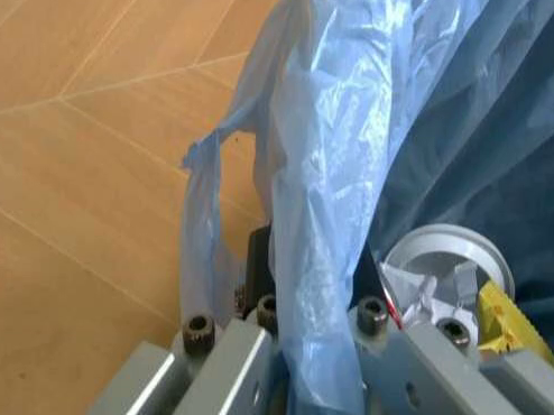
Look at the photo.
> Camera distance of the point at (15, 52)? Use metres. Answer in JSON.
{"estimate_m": 0.545}
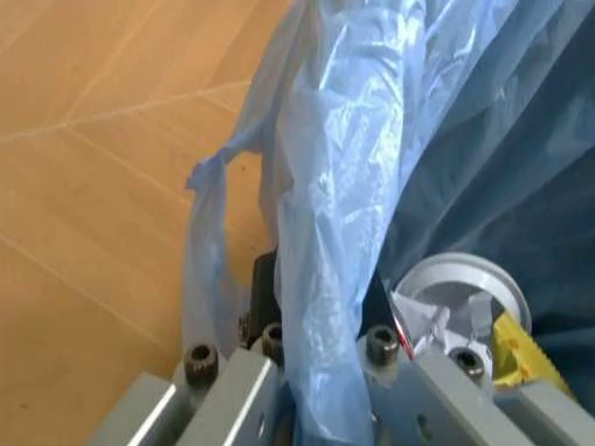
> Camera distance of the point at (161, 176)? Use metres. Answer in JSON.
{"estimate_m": 0.516}
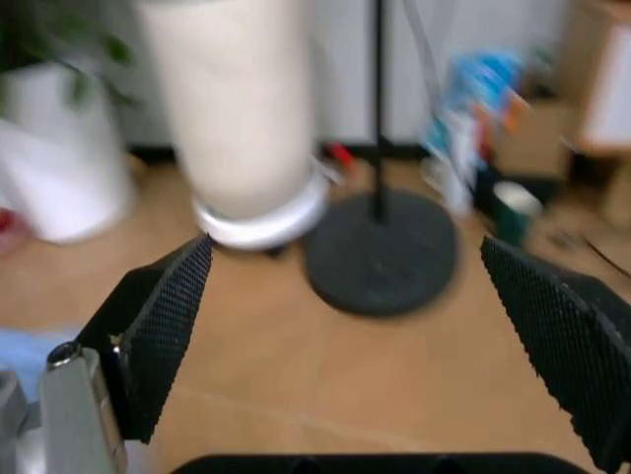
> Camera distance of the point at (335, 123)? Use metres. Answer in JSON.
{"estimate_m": 1.230}
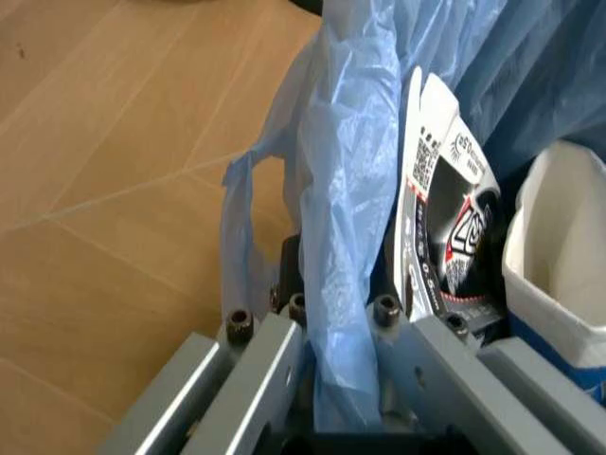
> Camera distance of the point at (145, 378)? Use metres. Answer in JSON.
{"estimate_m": 0.402}
